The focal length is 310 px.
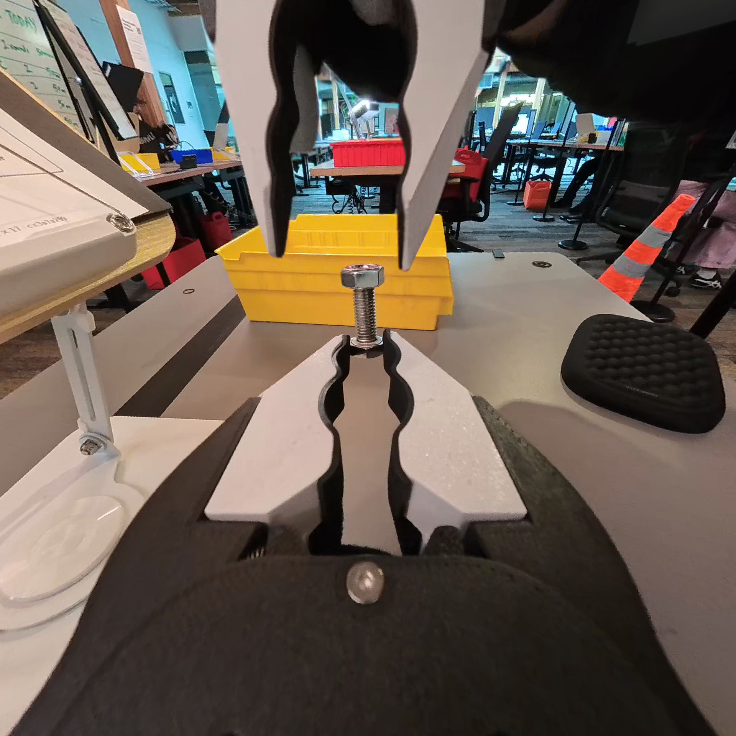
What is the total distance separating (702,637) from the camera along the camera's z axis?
0.160m

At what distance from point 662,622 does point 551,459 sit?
104 mm

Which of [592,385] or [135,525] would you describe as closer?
[135,525]

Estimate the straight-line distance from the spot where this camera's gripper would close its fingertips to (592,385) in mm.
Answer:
260

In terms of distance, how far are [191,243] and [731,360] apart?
331.9 centimetres

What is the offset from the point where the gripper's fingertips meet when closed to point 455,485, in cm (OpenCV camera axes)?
(2.0, 4.1, -8.3)

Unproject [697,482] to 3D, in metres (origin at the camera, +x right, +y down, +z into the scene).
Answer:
(0.244, 0.085, 0.229)

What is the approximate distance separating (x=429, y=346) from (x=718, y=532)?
272mm

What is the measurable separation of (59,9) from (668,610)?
177.6 cm

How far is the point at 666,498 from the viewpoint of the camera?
8.66 inches

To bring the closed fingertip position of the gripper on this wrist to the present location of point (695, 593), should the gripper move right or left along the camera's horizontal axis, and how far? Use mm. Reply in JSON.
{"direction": "right", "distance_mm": 186}

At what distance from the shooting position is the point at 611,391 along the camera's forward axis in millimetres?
287

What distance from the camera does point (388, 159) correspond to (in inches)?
59.99

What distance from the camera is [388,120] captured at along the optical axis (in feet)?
14.159

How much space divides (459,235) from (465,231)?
0.204 m

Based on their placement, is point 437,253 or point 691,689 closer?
point 691,689

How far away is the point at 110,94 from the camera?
41.44 inches

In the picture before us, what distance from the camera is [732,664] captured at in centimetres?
15.2

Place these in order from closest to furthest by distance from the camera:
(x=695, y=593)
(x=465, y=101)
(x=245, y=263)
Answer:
(x=465, y=101), (x=695, y=593), (x=245, y=263)

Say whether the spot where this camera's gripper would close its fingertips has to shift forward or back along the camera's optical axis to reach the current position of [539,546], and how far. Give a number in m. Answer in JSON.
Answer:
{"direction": "back", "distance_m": 0.094}

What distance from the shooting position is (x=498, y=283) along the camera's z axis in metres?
0.531

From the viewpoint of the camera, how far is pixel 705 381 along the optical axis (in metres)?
0.285

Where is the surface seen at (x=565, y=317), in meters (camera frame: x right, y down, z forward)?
(0.275, -0.071, 0.430)

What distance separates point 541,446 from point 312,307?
30.4 centimetres

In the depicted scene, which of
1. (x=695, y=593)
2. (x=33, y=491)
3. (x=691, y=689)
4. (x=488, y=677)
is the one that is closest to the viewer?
(x=488, y=677)

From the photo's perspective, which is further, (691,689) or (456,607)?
(691,689)

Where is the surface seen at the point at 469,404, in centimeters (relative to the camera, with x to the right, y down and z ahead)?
(3.0, 1.1, 9.1)
